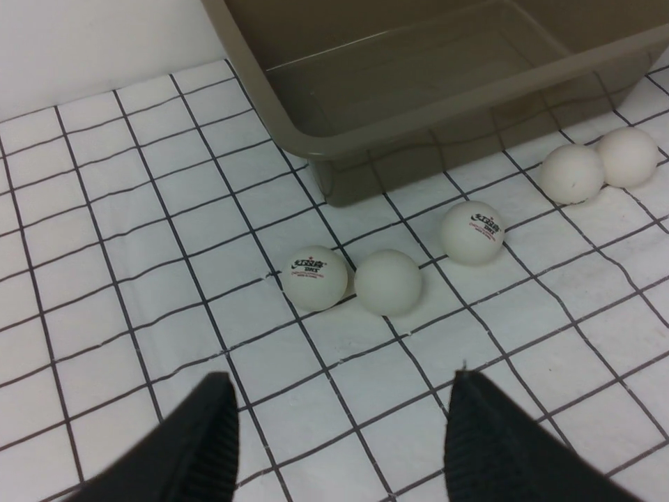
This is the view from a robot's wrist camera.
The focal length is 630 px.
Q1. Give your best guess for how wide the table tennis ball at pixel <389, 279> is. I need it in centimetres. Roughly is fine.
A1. 4 cm

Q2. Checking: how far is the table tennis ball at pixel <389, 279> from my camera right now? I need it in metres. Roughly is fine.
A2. 0.36 m

